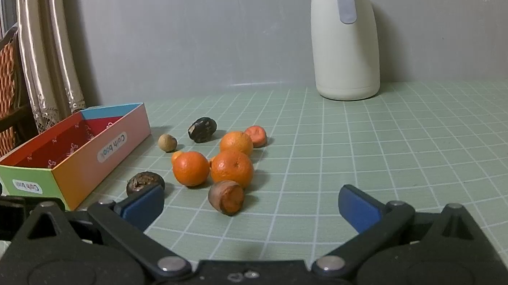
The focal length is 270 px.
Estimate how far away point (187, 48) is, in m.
0.671
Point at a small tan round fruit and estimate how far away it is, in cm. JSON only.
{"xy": [225, 194], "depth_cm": 22.6}
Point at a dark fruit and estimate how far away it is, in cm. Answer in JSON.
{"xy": [203, 127], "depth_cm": 39.0}
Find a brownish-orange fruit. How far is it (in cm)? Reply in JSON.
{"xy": [191, 165], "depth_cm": 27.6}
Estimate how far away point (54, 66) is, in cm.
72.7
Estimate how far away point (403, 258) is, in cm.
5.3
